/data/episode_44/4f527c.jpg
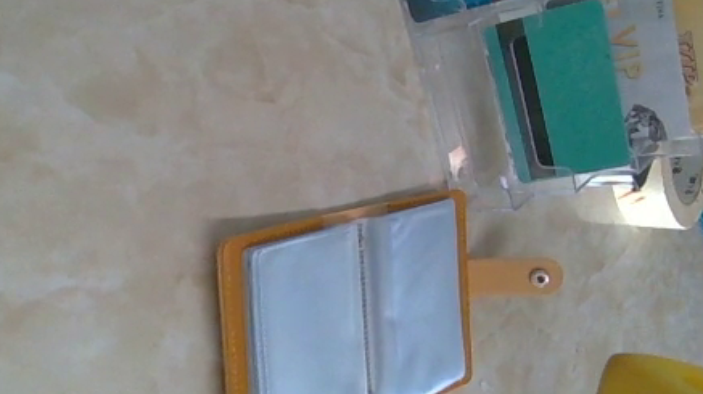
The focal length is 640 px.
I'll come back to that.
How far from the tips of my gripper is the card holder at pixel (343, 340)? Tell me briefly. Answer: approx 18.4 cm
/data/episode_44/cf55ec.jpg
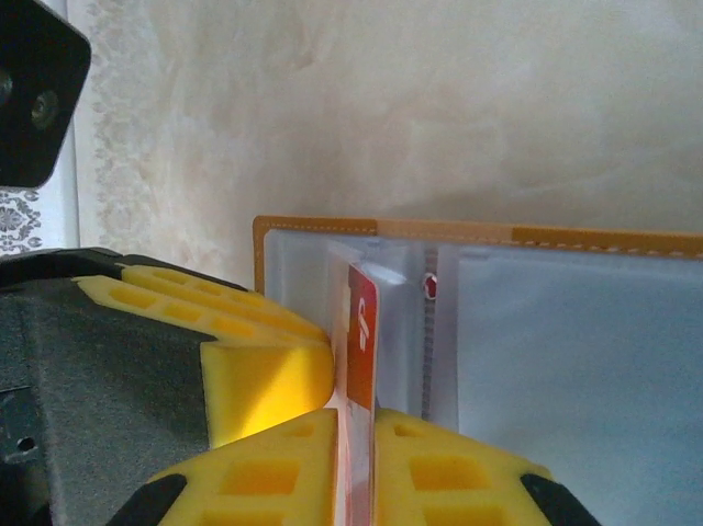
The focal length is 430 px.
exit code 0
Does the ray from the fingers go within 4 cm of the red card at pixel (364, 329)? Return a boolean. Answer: True
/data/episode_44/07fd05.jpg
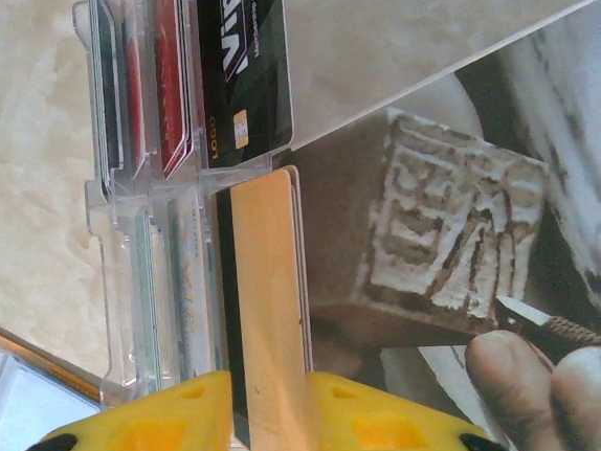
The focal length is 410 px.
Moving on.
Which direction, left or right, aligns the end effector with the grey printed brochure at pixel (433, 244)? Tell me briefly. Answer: Confirmed: right.
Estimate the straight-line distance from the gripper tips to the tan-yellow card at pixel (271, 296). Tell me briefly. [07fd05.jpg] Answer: Close to 2.6 cm.
